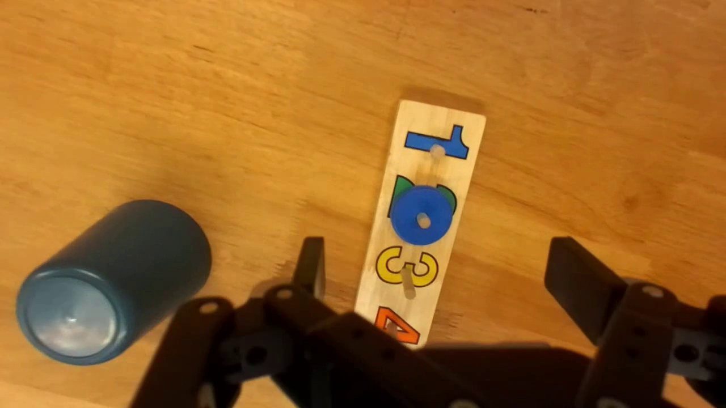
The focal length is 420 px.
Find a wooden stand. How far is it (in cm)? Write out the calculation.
Pixel: (414, 165)
Edge pixels: (374, 214), (456, 233)
Apparent size = sqrt((456 - 374)^2 + (233 - 214)^2) = 84 px
Physical size: about 5.6 cm
Depth = focal length * physical size / apparent size = 420 * 5.6 / 84 = 28.0 cm
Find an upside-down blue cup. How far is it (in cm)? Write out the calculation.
Pixel: (131, 261)
Edge pixels: (78, 236), (149, 329)
Apparent size = sqrt((149 - 78)^2 + (329 - 236)^2) = 117 px
Physical size: about 6.1 cm
Depth = focal length * physical size / apparent size = 420 * 6.1 / 117 = 21.9 cm
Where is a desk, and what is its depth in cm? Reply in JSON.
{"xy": [255, 102], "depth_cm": 25.9}
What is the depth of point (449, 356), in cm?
9.3
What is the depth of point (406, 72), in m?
0.26
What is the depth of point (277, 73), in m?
0.26
